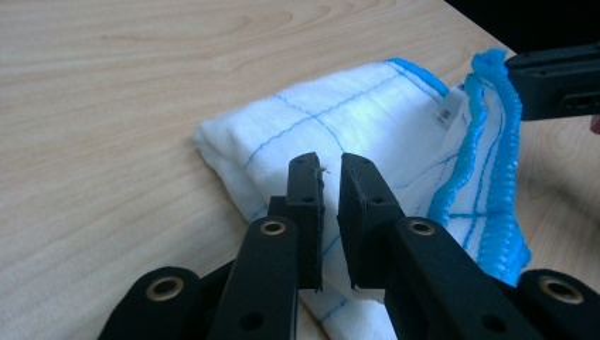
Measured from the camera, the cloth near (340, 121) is 14 cm away.
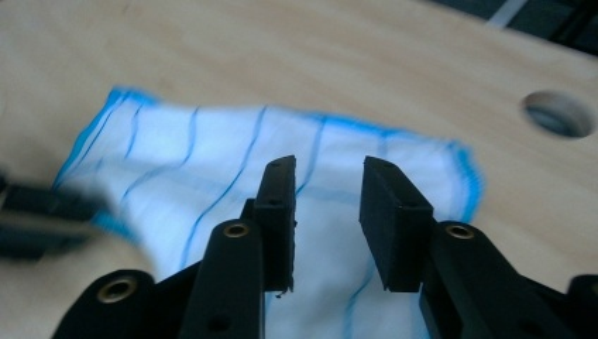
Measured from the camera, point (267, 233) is 8 cm away.
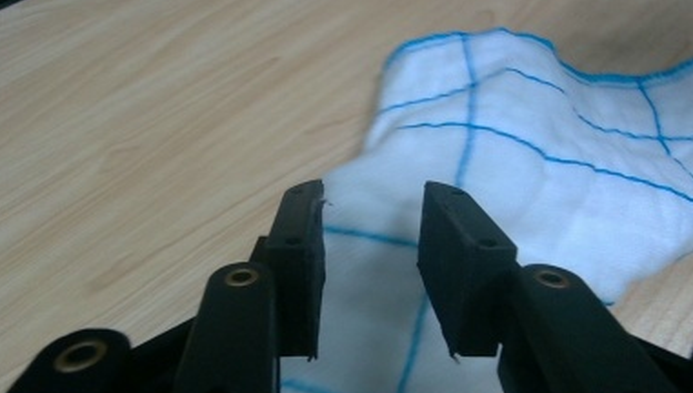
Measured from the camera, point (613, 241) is 14 cm away.
